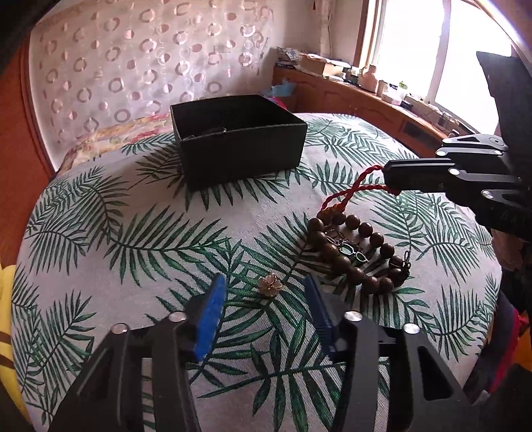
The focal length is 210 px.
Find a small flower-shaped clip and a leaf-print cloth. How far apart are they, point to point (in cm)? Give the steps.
Small flower-shaped clip: pixel (270, 285), depth ~ 12.7 cm
Leaf-print cloth: pixel (119, 243), depth ~ 14.2 cm
Gap across the image ~ 13.1 cm
Depth gap = 14.2 - 12.7 = 1.5 cm
Distance = sqrt(gap across the image**2 + depth gap**2) = sqrt(13.1**2 + 1.5**2) = 13.2 cm
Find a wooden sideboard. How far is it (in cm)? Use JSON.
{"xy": [318, 95], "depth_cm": 143.1}
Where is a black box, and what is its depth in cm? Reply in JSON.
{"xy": [229, 138], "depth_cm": 16.3}
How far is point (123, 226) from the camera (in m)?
0.154
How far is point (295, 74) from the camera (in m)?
1.528
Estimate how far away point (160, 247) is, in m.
0.146
